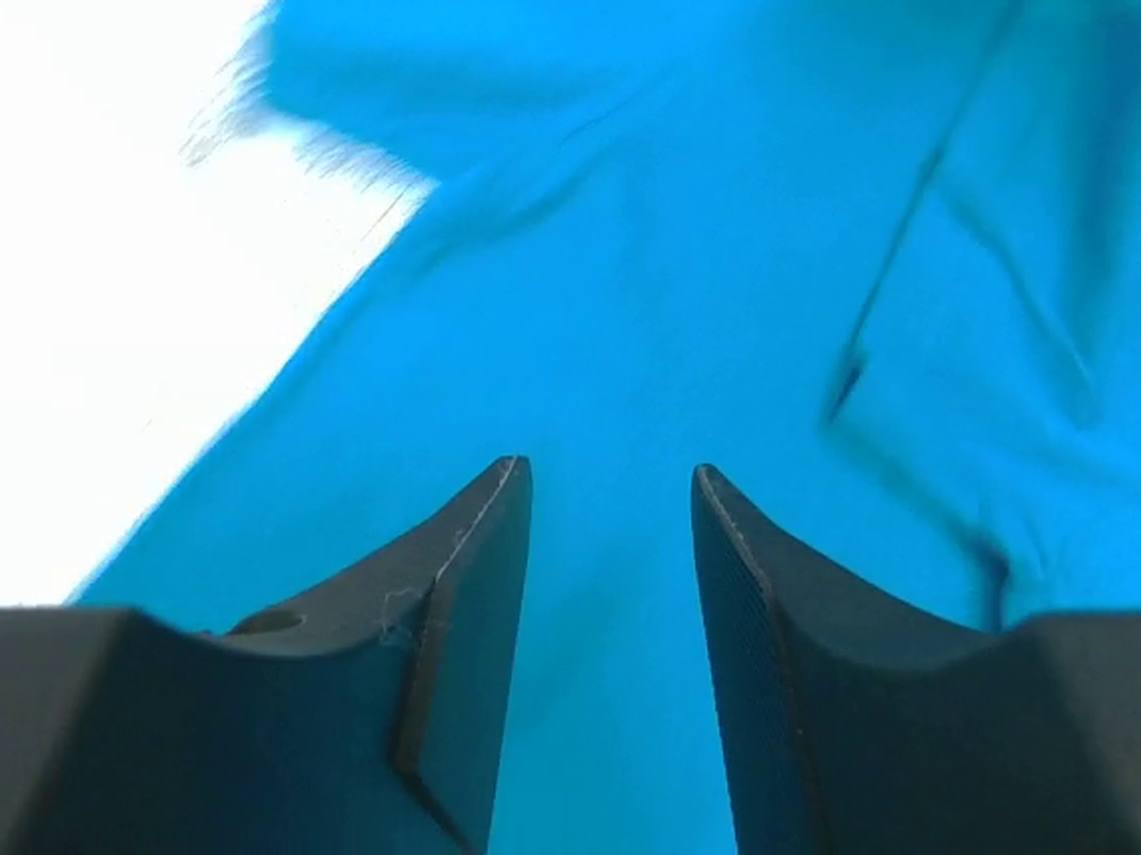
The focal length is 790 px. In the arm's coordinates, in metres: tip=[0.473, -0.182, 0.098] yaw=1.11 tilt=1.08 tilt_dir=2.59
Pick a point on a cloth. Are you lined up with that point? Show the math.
Cloth: at (856, 204)
Where the gripper would land if it went straight down: (563, 497)
Gap right in the image ≈ 0.093 m
Gap up in the image ≈ 0.095 m
Image right, in the arm's axes = (cos(yaw), sin(yaw)) = (cos(1.11), sin(1.11)) = (0.445, 0.896)
Image up, in the arm's axes = (-sin(yaw), cos(yaw)) = (-0.896, 0.445)
Move = gap right × image right + gap up × image up = 0.093 × (0.445, 0.896) + 0.095 × (-0.896, 0.445) = (-0.044, 0.126) m
New position = tip + move = (0.473, -0.182) + (-0.044, 0.126) = (0.429, -0.056) m
Distance to move = √((-0.044)² + 0.126²) = 0.133 m
Lined up (within 0.02 m)? 0.133 ≥ 0.02, so no
